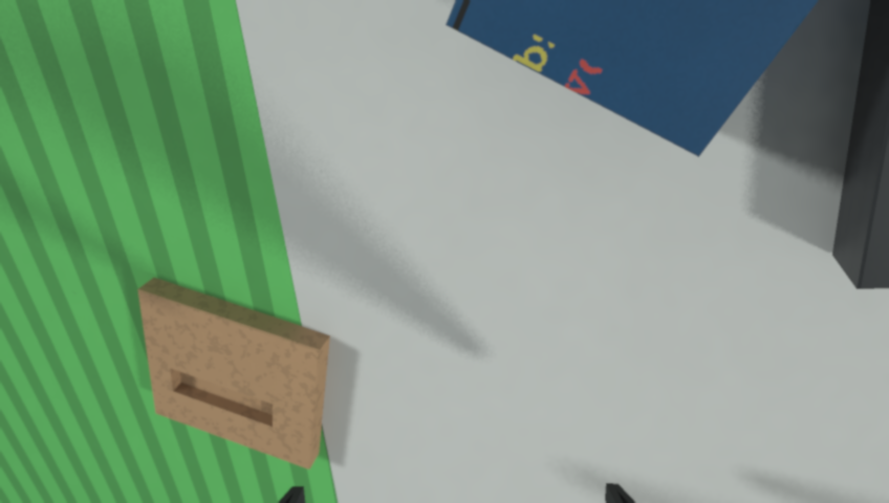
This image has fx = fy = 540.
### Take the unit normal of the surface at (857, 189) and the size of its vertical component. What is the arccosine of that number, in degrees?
90

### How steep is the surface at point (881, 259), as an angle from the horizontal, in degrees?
0

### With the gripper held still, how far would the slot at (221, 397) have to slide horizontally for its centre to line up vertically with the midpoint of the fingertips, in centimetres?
10

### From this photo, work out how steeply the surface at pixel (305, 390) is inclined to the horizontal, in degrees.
0

